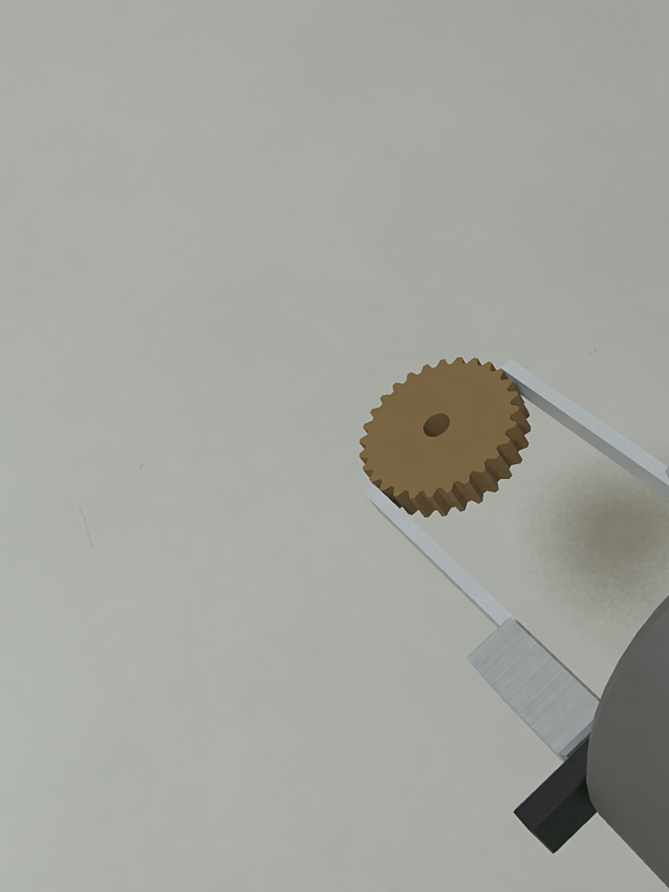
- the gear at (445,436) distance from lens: 30.7 cm
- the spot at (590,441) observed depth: 29.3 cm
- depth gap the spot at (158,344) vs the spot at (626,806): 27.0 cm
